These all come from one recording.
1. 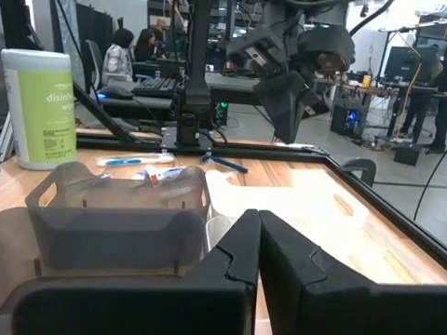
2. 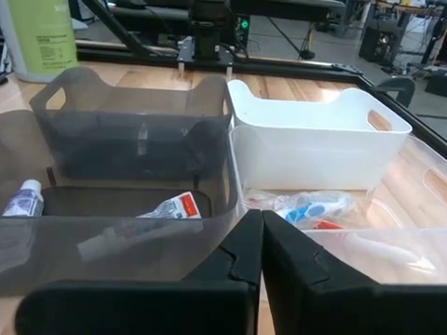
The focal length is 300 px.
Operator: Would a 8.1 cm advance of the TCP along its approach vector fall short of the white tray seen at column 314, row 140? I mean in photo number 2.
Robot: Yes.
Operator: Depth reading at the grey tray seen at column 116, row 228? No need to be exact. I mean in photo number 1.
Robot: About 33 cm.
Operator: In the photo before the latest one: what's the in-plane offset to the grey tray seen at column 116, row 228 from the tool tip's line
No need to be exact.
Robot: Left: 14 cm; down: 12 cm.
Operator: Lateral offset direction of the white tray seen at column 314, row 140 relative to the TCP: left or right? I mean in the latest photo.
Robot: Right.
